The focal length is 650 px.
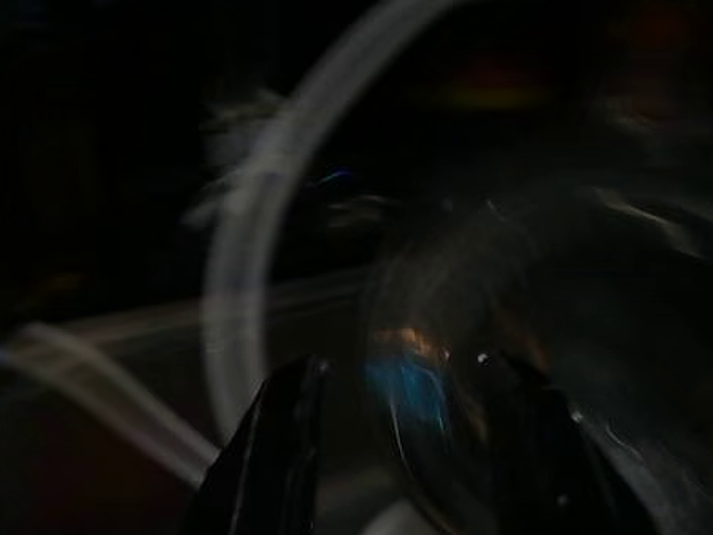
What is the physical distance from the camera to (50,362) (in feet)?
1.277

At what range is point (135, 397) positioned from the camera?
0.415 metres

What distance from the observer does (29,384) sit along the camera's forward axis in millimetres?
381

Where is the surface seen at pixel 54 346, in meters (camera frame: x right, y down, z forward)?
(-0.187, 0.049, 0.395)

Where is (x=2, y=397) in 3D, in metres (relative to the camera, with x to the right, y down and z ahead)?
(-0.207, 0.076, 0.370)

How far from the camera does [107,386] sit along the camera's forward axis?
1.329 feet

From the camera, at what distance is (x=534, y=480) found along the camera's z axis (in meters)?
0.079

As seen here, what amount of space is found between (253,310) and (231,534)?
39.7 centimetres

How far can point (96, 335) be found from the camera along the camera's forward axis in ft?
1.348

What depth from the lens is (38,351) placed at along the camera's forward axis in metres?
0.389

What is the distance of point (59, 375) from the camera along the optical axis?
0.390 metres

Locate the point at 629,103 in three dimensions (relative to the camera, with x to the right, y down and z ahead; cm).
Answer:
(24.4, -14.6, 57.8)

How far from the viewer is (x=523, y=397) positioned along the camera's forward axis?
0.298ft
